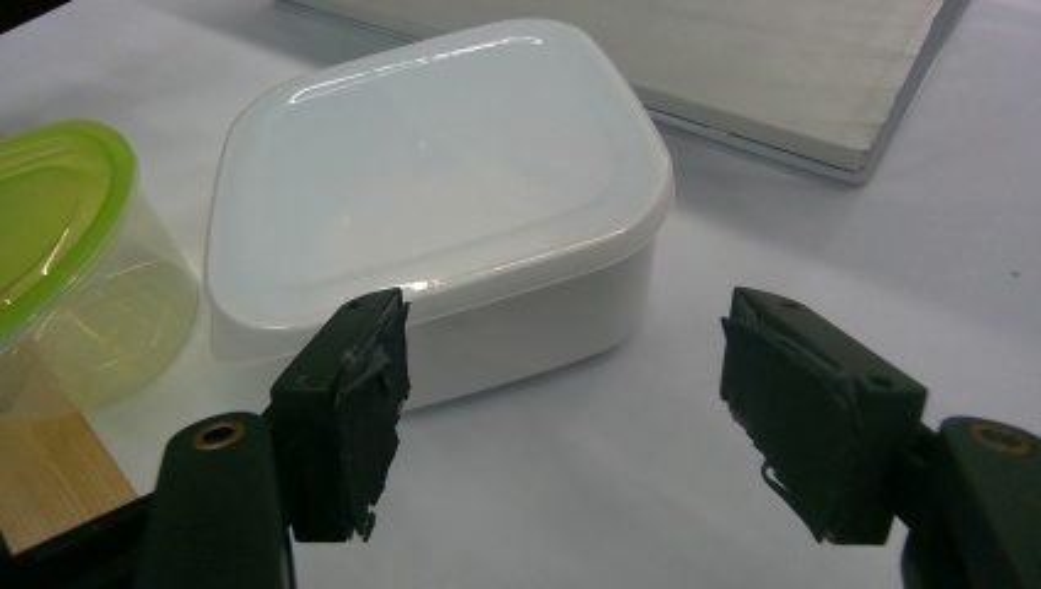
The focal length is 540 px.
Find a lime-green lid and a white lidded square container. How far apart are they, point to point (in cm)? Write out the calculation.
Lime-green lid: pixel (57, 241), depth: about 15.7 cm
White lidded square container: pixel (438, 214), depth: about 13.9 cm
Gap across the image: about 11.6 cm
Depth gap = 15.7 - 13.9 = 1.8 cm
Total distance = sqrt(gap across the image^2 + depth gap^2) = sqrt(11.6^2 + 1.8^2) = 11.7 cm
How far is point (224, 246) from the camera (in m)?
0.14
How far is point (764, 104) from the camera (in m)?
0.22
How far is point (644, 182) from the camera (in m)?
0.14
